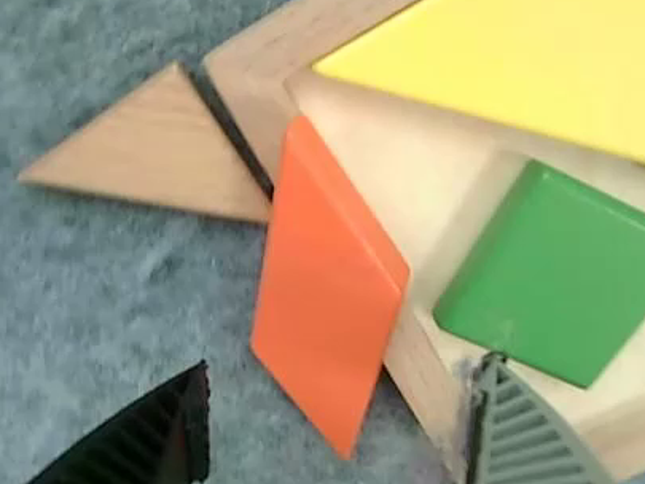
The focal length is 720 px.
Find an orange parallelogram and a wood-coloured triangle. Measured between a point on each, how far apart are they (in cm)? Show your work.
Orange parallelogram: pixel (328, 282), depth ~ 12.8 cm
Wood-coloured triangle: pixel (155, 145), depth ~ 12.5 cm
Gap across the image ~ 3.9 cm
Depth gap = 12.8 - 12.5 = 0.3 cm
Straight-line distance = sqrt(gap across the image**2 + depth gap**2) = sqrt(3.9**2 + 0.3**2) = 3.9 cm
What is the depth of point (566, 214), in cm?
12.8
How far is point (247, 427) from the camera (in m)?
0.161
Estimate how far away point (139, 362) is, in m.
0.154
